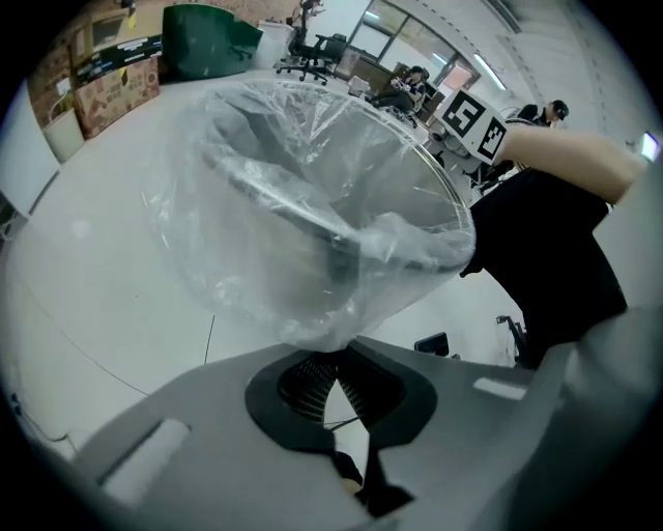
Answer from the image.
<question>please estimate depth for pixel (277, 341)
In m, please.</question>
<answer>About 0.276 m from the camera.</answer>
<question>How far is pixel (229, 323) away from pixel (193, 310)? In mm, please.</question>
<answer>roughly 77 mm</answer>
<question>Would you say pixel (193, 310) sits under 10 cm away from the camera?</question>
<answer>No.</answer>
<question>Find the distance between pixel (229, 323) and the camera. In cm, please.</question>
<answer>It's roughly 25.2 cm from the lens.</answer>
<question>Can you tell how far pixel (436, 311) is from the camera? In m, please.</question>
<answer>It's roughly 0.487 m from the lens.</answer>
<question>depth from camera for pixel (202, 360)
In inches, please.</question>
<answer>It's roughly 8.0 in from the lens.</answer>
